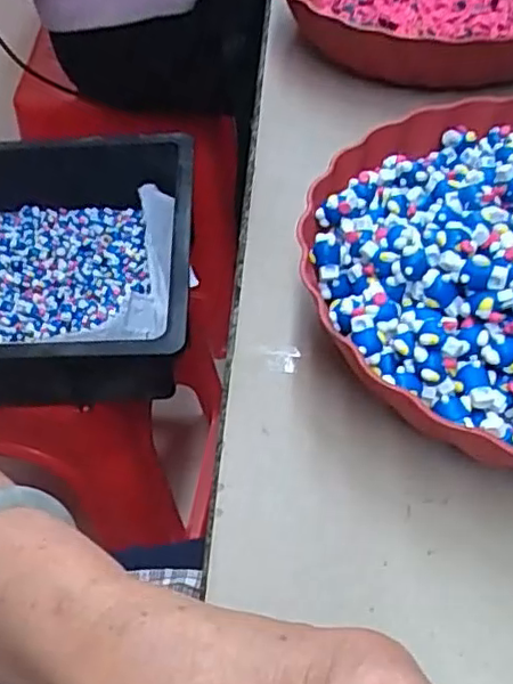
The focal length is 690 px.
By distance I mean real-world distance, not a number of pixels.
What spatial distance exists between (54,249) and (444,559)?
0.60m

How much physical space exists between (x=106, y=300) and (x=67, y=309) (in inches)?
1.62

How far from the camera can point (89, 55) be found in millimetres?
1043

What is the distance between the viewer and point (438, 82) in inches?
20.73

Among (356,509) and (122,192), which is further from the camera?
(122,192)

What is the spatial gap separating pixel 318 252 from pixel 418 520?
0.14m

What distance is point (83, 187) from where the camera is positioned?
0.83m

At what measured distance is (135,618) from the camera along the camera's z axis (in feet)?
0.56

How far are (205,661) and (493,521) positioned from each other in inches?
6.74

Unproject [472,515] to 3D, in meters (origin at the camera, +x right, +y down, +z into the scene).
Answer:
(0.093, 0.075, 0.289)

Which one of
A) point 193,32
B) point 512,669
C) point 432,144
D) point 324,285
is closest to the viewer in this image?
point 512,669

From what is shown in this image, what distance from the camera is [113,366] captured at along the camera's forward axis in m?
0.59

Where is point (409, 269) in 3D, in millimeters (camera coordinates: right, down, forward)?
(69, -32, 315)

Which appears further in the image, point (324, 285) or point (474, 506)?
point (324, 285)

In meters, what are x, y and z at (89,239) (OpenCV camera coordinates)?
(-0.189, -0.114, 0.792)

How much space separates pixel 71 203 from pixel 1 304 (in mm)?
193

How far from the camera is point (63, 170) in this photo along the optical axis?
2.719 feet

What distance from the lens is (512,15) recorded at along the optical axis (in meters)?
0.59

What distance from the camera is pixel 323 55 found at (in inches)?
21.74

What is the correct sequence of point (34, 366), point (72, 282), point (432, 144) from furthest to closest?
point (72, 282)
point (34, 366)
point (432, 144)

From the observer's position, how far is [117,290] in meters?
0.73

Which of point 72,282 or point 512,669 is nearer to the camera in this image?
point 512,669

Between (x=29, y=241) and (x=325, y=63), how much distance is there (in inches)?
15.40
